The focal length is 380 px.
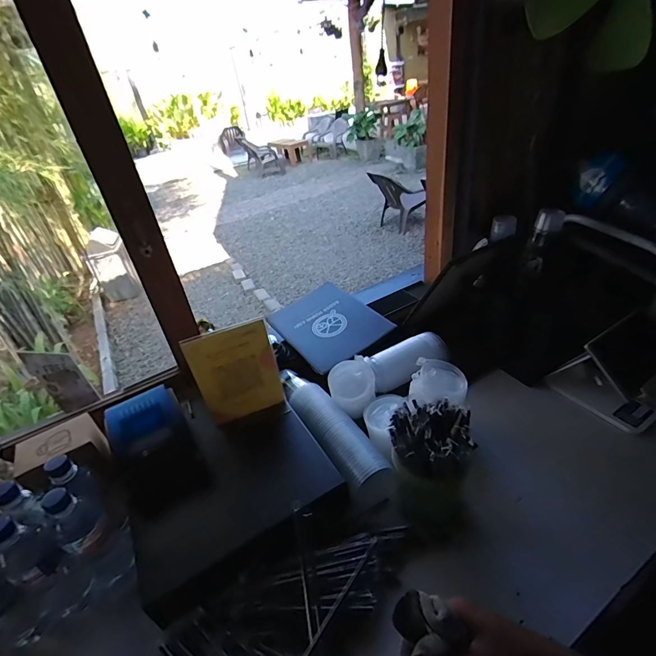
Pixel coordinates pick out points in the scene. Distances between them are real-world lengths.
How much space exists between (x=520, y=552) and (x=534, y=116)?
2.920 ft

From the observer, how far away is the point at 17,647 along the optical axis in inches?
22.65

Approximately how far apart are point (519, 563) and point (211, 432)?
1.943 feet

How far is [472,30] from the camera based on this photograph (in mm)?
816

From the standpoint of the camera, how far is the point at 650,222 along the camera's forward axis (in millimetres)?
955

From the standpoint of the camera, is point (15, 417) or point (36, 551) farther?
point (15, 417)

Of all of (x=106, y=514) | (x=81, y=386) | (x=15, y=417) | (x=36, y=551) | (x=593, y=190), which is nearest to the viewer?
(x=36, y=551)

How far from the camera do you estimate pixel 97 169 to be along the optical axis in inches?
25.99

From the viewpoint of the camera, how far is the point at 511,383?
2.924 feet

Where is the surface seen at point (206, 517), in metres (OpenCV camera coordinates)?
(-0.214, 0.332, 0.672)

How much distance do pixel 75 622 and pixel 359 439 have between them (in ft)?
1.74

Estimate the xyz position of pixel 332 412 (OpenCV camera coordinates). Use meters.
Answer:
(0.008, 0.171, 0.774)

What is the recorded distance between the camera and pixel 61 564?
0.54 meters

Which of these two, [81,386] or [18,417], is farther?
[18,417]

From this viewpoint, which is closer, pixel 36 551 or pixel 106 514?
pixel 36 551

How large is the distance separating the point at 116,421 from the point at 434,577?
0.58m

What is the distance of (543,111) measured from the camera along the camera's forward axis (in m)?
0.85

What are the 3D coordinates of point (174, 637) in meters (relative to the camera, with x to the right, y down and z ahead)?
(-0.221, 0.446, 0.554)

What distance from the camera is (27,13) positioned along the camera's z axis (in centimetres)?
53.3

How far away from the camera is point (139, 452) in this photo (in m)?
0.64

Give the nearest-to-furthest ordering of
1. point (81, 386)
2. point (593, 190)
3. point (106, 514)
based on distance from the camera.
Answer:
point (106, 514), point (81, 386), point (593, 190)

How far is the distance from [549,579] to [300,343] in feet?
2.21

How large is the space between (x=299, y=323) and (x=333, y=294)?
135 mm
